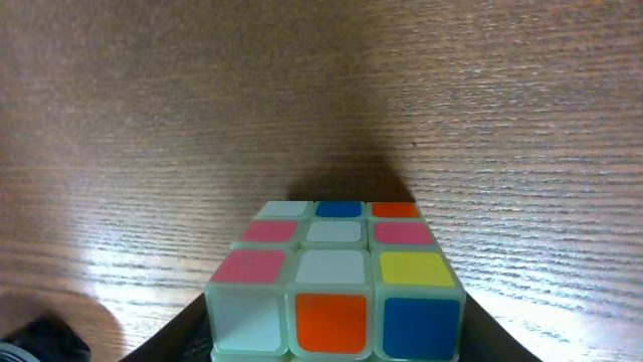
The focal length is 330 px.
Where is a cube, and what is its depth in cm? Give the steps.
Pixel: (329, 293)
Opposite edges: (286, 304), (373, 304)
Apparent size = 373 - 286 = 87 px
Physical size ~ 1.9 cm
Distance = focal length * physical size / apparent size = 330 * 1.9 / 87 = 7.2 cm
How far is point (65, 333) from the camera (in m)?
0.172
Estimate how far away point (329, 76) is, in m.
0.116
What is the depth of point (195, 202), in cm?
13.9
